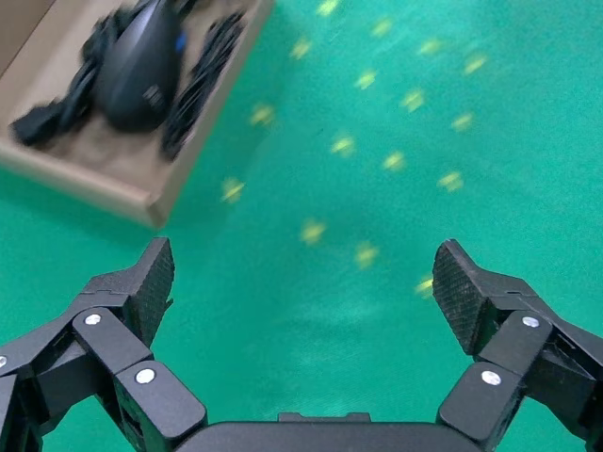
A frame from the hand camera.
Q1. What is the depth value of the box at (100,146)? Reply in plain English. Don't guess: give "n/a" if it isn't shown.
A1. I'd say 30.4 cm.

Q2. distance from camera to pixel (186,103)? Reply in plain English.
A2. 30.1 cm.

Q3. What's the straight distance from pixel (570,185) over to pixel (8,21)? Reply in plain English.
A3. About 45.3 cm.

